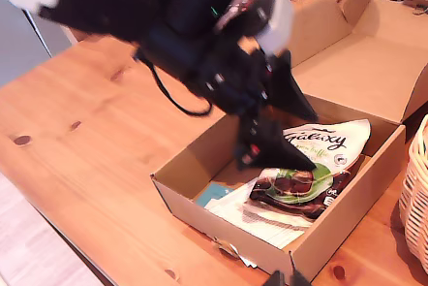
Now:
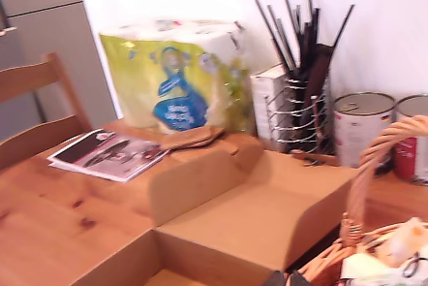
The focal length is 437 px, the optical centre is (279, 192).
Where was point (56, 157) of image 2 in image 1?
hidden
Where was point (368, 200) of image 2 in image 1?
out of view
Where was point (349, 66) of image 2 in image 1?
out of view
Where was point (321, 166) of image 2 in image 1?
out of view
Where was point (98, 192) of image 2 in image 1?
hidden
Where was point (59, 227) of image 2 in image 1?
[172, 81]
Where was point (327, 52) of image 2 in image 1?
out of view
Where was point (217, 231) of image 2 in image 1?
[330, 84]
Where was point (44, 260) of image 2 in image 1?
[165, 111]
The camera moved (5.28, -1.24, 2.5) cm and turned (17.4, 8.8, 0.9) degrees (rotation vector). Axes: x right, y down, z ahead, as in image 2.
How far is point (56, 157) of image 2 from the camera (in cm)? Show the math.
Match in image 1: hidden, so can't triangulate
Depth ≈ 88.4 cm
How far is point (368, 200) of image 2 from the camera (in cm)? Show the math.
Match in image 1: out of view, so can't triangulate
Depth ≈ 67.5 cm
